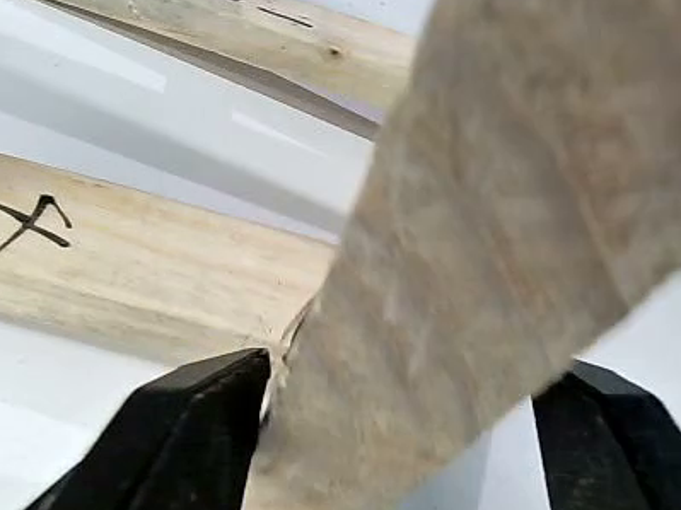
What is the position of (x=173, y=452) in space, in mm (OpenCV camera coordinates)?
(-20, 24, 64)

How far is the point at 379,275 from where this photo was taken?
0.220 ft

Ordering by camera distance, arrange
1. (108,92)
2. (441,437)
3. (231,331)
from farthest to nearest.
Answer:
(108,92) → (231,331) → (441,437)

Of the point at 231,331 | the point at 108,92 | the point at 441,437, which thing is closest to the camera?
the point at 441,437

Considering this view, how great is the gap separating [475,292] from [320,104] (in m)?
0.214

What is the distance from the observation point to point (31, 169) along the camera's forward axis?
0.505 feet

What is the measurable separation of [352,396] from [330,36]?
0.202 m

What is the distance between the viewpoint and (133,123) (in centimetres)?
21.6

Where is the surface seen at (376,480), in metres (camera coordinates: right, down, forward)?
(0.006, 0.038, 0.084)

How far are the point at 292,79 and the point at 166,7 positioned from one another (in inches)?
2.26

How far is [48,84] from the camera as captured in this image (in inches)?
8.66

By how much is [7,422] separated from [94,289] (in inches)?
1.39

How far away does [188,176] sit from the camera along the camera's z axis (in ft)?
0.663

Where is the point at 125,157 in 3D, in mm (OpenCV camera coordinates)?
(-74, -33, 200)

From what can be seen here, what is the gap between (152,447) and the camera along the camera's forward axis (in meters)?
0.062

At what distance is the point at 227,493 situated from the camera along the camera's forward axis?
0.251 feet

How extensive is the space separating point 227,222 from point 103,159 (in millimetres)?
69

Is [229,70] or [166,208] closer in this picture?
[166,208]

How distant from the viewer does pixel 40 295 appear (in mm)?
134

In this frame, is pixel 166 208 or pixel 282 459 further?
pixel 166 208

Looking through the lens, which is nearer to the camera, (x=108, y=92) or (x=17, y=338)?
(x=17, y=338)

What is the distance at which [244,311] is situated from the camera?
0.134 m

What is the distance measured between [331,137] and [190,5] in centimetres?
7.7
